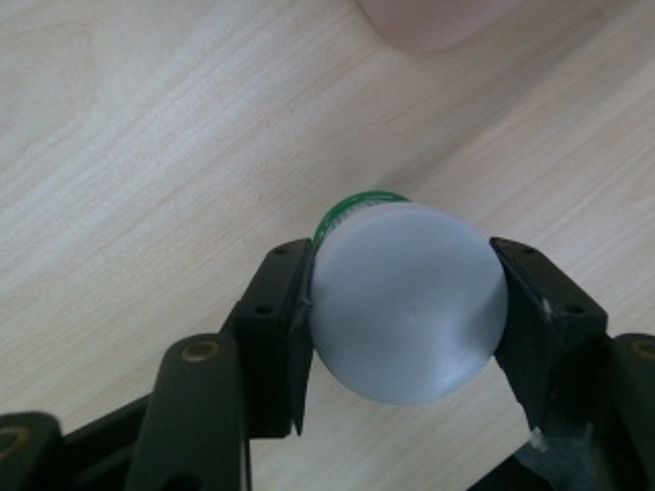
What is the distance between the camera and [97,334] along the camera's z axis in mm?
177

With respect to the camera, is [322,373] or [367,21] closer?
[367,21]

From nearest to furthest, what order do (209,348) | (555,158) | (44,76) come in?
1. (209,348)
2. (44,76)
3. (555,158)

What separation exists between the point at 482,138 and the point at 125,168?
0.140 meters

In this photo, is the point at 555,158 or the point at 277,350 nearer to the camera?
the point at 277,350

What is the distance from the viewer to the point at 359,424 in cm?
19.9

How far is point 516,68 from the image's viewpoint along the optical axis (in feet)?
0.584

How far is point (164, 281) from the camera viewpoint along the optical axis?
0.176m

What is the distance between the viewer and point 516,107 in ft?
0.594

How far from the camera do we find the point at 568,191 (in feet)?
0.626

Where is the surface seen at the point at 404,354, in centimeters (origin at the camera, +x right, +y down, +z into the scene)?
(1.5, 2.1, 8.4)

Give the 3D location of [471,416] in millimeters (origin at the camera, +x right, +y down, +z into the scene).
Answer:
(69, 81, 206)

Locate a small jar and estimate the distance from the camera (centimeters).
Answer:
(406, 297), 8.3 centimeters

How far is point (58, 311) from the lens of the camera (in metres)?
0.173

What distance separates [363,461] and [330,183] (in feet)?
0.421

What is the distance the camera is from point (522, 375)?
8.0cm

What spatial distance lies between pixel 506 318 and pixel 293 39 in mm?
129

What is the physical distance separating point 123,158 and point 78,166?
0.016m
